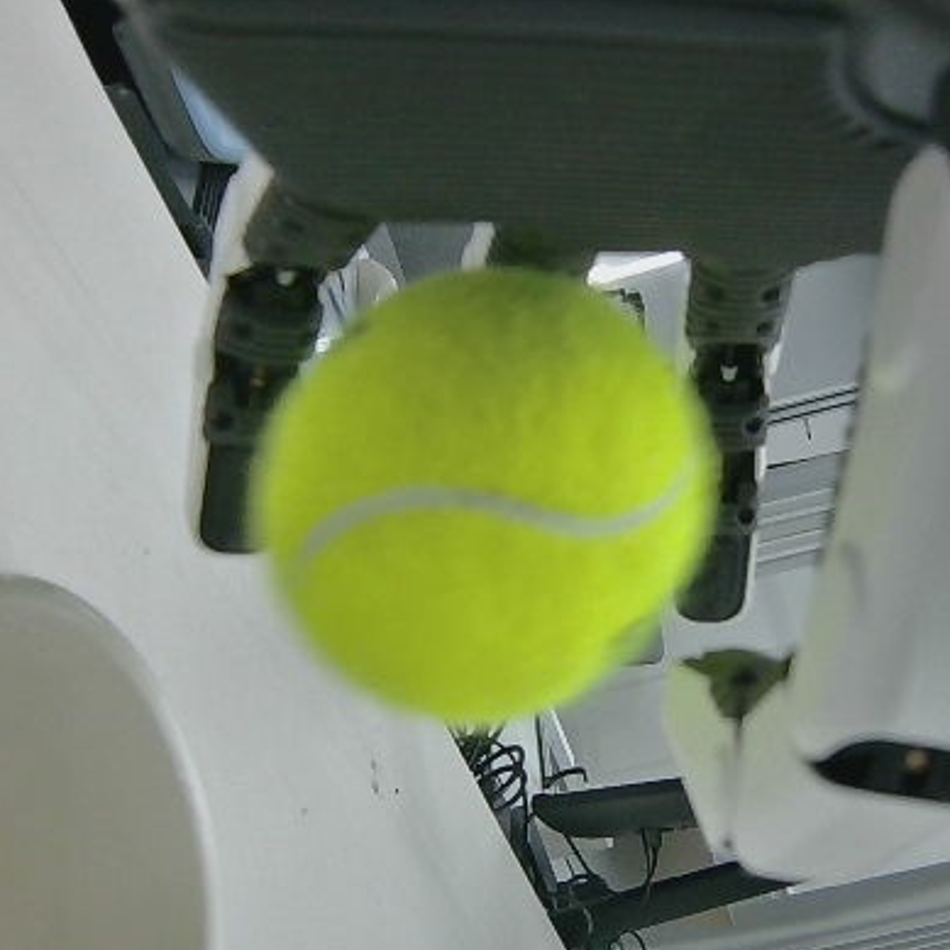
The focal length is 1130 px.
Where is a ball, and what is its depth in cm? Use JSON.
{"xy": [482, 492], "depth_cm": 11.8}
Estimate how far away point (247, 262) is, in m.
0.151
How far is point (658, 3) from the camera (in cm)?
7.5
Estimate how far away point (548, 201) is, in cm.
9.7
